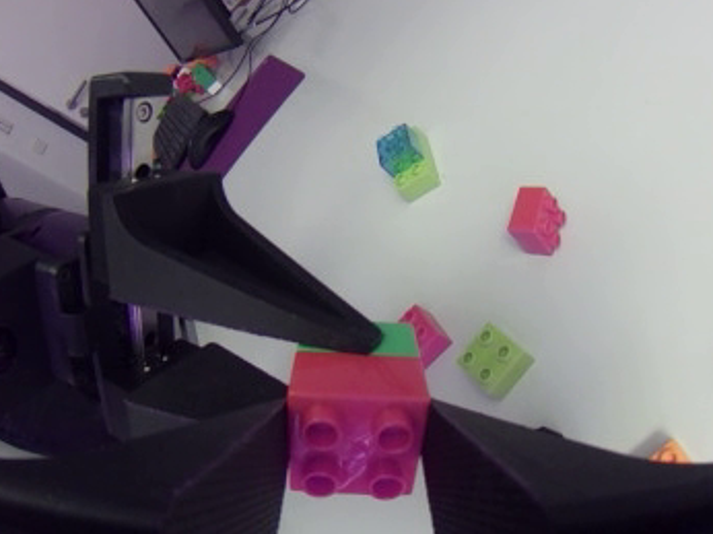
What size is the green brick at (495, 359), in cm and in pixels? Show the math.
True size ≈ 3.1 cm
Edges: (476, 382), (512, 340)
Size in the image = √((512 − 476)² + (382 − 340)²) = 55 px
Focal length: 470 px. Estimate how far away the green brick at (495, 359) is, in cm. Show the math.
Distance from the camera = focal length × true size ÷ size in the image = 470 × 3.1 ÷ 55 = 26.5 cm
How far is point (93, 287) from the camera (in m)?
0.136
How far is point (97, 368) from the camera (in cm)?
14.4
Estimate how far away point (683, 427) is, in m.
0.185
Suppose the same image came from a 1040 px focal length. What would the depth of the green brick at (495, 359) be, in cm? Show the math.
Distance from the camera = focal length × true size ÷ size in the image = 1040 × 3.1 ÷ 55 = 58.6 cm
